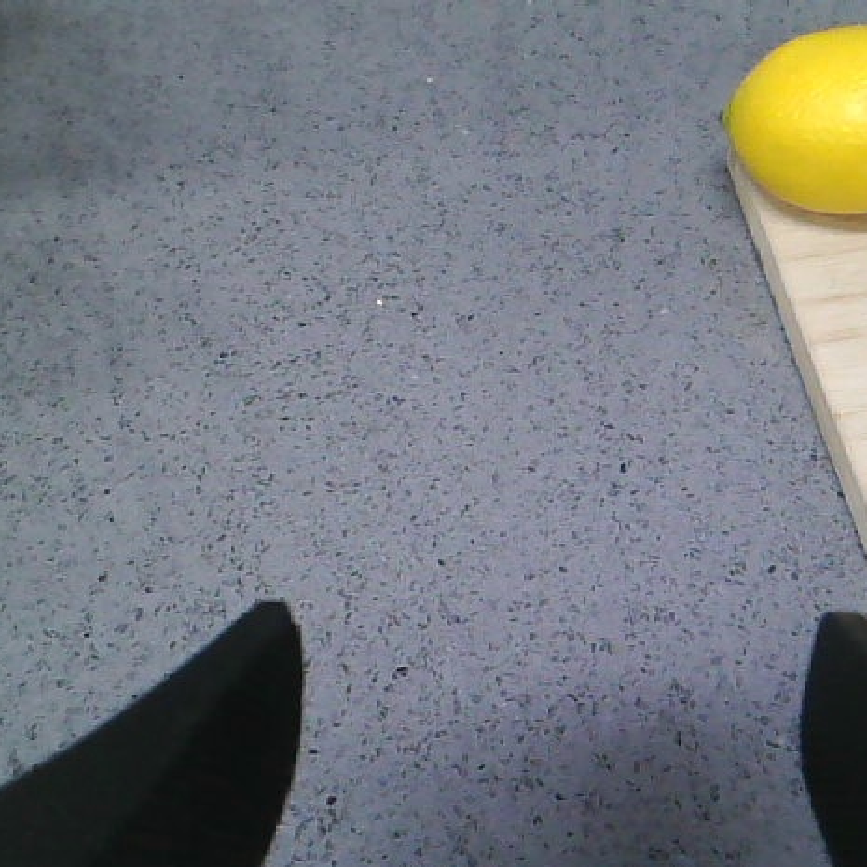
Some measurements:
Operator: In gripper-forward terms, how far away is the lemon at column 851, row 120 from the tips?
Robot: Close to 23.4 centimeters.
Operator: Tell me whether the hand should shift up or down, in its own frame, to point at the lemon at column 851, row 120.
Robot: It's up in the gripper's frame.
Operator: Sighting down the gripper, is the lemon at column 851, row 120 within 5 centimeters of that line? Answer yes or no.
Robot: no
